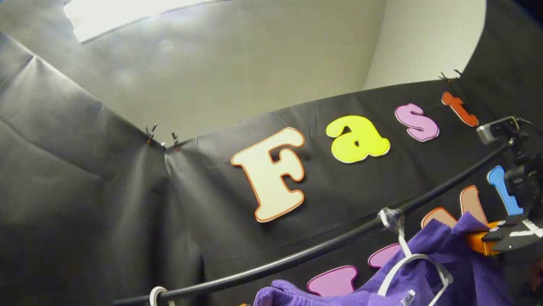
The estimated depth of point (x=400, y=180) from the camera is 69.5 centimeters.
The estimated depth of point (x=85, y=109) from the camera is 50.4 centimeters.
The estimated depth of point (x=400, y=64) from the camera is 164.7 centimeters.
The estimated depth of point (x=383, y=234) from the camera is 59.9 centimeters.
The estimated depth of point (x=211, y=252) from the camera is 61.5 centimeters.
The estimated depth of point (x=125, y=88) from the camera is 158.7 centimeters.
